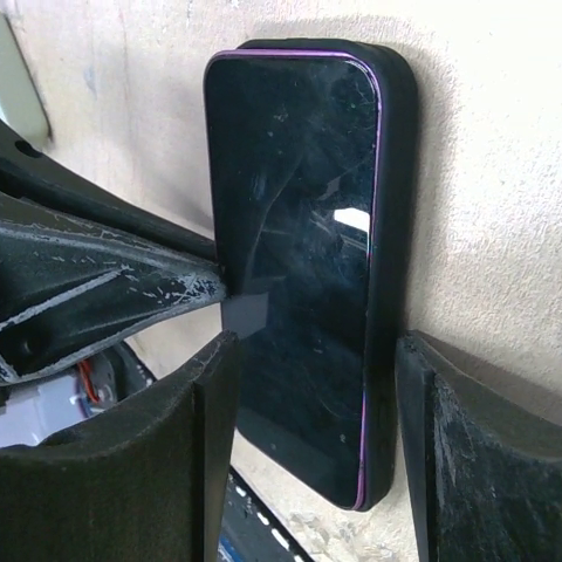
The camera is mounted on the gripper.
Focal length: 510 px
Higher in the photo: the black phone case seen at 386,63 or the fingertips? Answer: the black phone case seen at 386,63
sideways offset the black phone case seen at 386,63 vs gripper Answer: right 1.6 centimetres
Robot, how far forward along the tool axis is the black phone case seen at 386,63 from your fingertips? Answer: 3.1 centimetres
